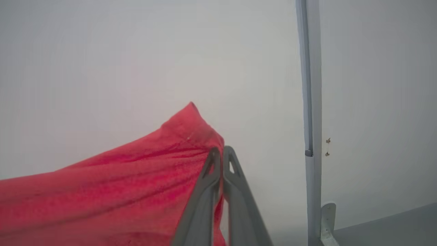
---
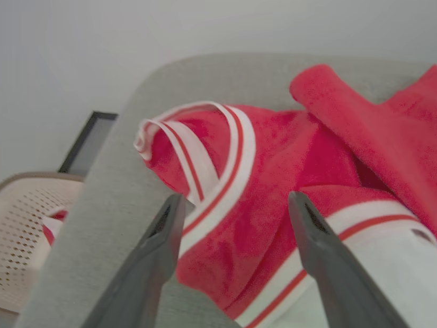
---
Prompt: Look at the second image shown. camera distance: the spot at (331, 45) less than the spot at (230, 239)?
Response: no

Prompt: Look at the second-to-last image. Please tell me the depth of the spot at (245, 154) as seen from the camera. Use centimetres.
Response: Somewhere near 34.4 centimeters.

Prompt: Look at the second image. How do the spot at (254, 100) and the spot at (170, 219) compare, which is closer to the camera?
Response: The spot at (170, 219) is closer to the camera.

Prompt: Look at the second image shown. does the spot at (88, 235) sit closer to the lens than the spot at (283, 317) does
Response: no

